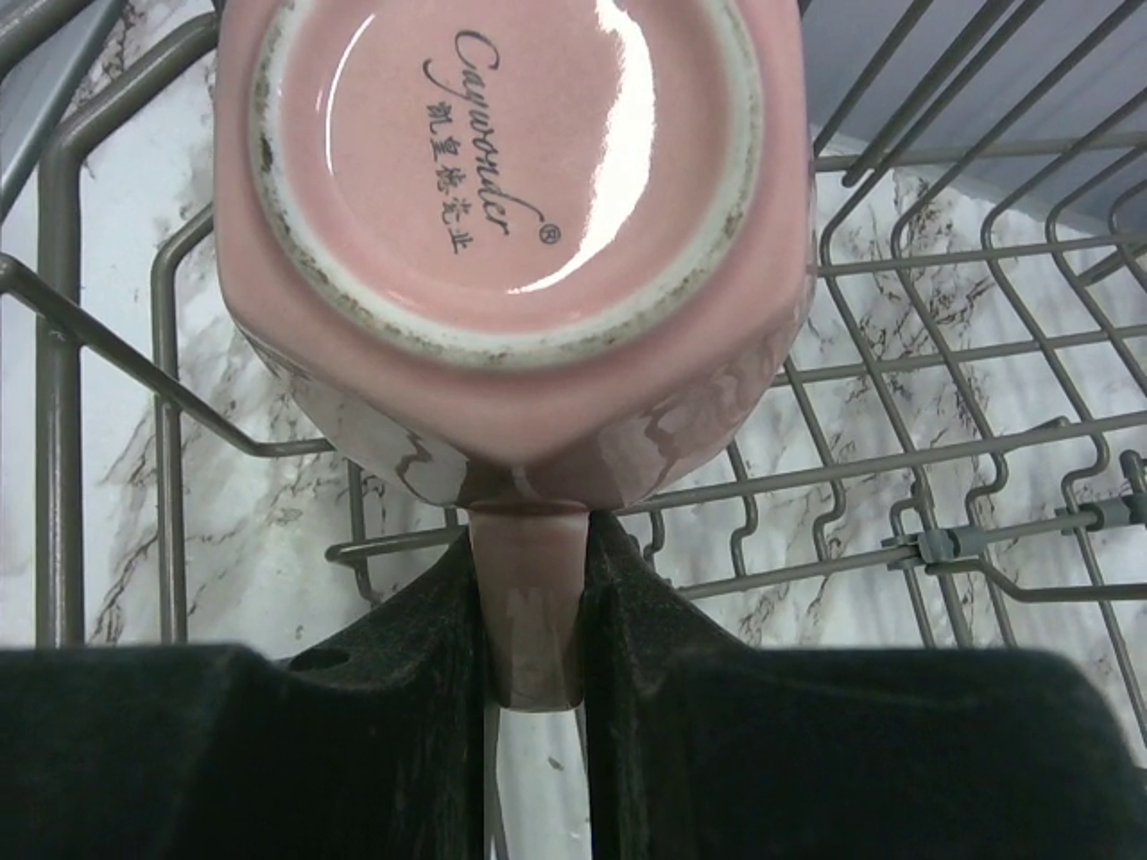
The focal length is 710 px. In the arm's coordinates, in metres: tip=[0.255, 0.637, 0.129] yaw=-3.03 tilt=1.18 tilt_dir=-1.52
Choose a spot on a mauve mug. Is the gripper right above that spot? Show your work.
Mauve mug: pixel (511, 223)
Spot straight below the gripper: (544, 519)
Gap right in the picture ≈ -0.015 m
Gap up in the picture ≈ 0.021 m
Picture right, in the arm's axes = (cos(yaw), sin(yaw)) = (cos(-3.03), sin(-3.03)) = (-0.994, -0.111)
Picture up, in the arm's axes = (-sin(yaw), cos(yaw)) = (0.111, -0.994)
Move = gap right × picture right + gap up × picture up = -0.015 × (-0.994, -0.111) + 0.021 × (0.111, -0.994) = (0.017, -0.019) m
Goal = tip + move = (0.255, 0.637) + (0.017, -0.019) = (0.272, 0.618) m
Length of the move = √(0.017² + (-0.019)²) = 0.025 m
Lined up (within 0.02 m)? 0.025 ≥ 0.02, so no
